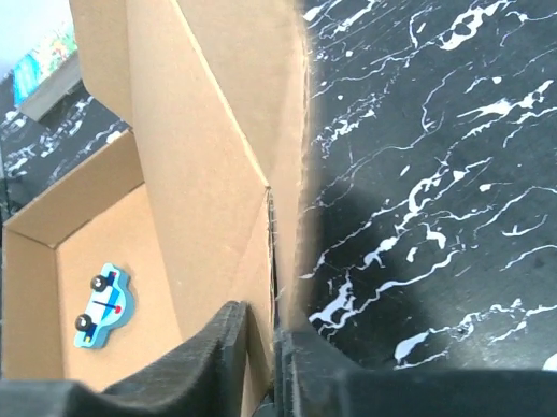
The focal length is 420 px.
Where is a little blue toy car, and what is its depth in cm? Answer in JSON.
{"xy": [108, 312], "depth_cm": 39.0}
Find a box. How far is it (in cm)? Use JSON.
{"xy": [220, 106], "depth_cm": 15.3}
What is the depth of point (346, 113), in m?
0.368
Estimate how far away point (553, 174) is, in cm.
27.5
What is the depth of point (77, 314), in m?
0.429
